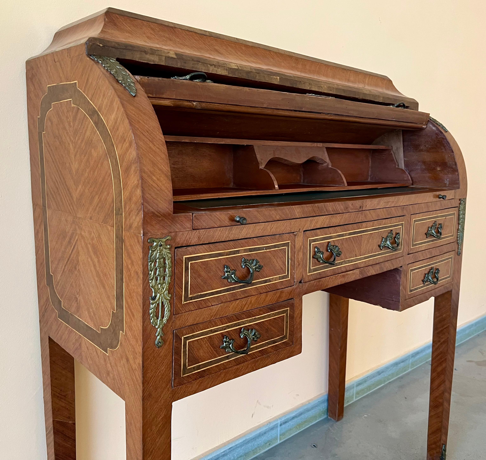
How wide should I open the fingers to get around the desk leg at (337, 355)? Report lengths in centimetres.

4

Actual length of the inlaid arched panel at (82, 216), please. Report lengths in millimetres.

415

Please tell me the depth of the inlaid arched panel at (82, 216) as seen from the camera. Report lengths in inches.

45

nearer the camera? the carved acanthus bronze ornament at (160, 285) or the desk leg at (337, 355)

carved acanthus bronze ornament

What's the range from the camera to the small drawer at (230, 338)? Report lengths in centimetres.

115

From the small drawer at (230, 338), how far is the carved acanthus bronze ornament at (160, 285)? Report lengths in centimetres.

17

